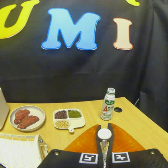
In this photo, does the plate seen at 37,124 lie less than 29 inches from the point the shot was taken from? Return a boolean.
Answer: true
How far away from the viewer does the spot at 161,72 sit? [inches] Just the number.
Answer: 26.4
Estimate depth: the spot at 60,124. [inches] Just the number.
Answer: 17.8
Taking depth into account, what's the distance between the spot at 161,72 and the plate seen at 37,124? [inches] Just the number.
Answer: 36.5
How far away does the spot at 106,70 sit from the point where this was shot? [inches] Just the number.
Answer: 30.8
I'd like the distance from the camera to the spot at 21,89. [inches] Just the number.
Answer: 26.1
